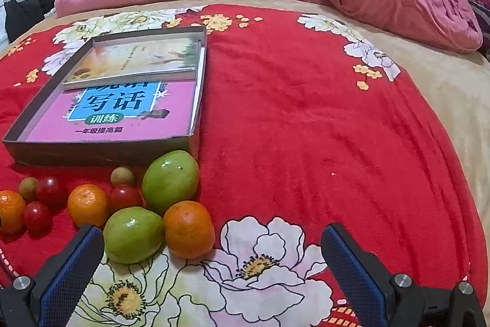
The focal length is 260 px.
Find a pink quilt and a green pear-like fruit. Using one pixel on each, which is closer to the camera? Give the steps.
Pink quilt: pixel (412, 4), depth: about 44.7 cm
Green pear-like fruit: pixel (170, 179), depth: about 19.8 cm
Comparison: 19.8 < 44.7
Answer: green pear-like fruit
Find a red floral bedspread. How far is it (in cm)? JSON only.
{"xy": [315, 131], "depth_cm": 25.9}
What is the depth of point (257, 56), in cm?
37.3
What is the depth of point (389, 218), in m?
0.177
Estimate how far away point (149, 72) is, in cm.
33.6
